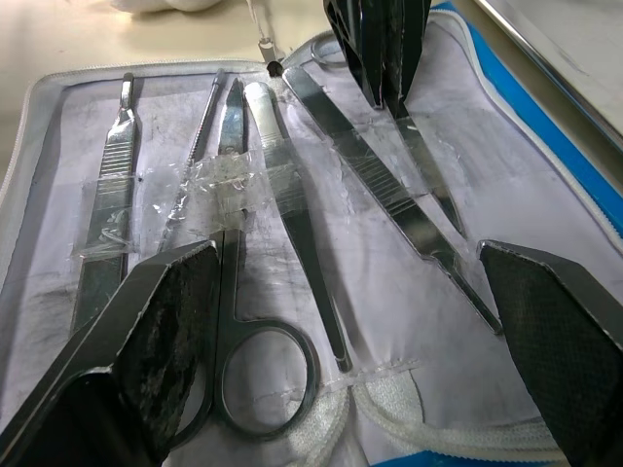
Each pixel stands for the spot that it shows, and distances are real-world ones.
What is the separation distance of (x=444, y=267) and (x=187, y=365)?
0.065 m

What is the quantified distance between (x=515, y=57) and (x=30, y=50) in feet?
0.699

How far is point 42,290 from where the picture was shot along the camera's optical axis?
95 mm

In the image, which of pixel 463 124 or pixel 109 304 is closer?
pixel 109 304

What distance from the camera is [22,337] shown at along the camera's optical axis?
88mm

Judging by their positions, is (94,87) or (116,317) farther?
(94,87)

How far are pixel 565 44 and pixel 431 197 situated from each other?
0.346 ft

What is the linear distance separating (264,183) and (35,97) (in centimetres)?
9.8

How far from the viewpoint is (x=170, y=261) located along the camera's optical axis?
7.7cm

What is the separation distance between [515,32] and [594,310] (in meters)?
0.145

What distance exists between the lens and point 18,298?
0.094 m

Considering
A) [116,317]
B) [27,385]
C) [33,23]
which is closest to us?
[116,317]

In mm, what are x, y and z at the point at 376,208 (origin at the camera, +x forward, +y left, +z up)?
(108, -18, 6)

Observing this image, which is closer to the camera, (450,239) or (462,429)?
(462,429)

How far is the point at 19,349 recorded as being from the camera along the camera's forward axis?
0.086 meters

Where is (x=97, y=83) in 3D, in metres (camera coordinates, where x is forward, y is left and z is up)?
(0.146, 0.082, 0.056)

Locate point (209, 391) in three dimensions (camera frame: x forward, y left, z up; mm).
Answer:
(81, 22, -35)

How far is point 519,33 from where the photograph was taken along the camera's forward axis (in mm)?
161

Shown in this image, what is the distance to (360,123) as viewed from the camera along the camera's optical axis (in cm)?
13.1

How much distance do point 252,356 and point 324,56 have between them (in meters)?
0.121

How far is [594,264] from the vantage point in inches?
3.75

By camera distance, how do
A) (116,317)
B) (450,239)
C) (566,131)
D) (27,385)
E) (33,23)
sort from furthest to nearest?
(33,23) → (566,131) → (450,239) → (27,385) → (116,317)

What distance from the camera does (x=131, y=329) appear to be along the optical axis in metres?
0.059
